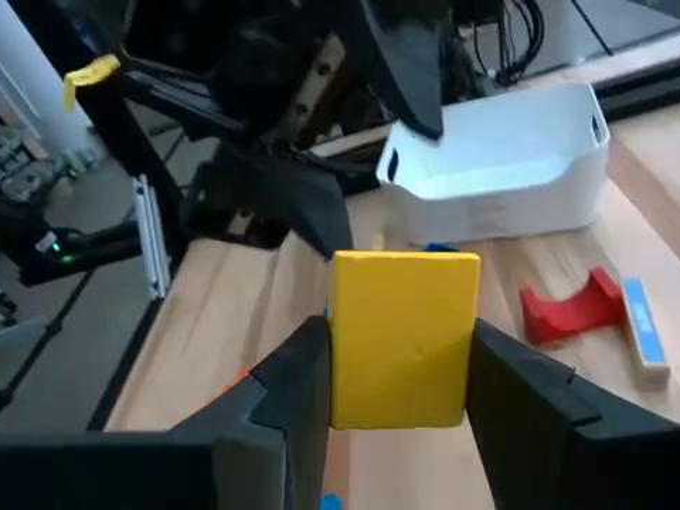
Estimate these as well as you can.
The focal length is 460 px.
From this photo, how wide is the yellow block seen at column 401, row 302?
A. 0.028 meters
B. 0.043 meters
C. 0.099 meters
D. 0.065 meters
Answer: A
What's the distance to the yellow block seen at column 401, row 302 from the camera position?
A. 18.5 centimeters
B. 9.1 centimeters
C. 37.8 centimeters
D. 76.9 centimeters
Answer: B
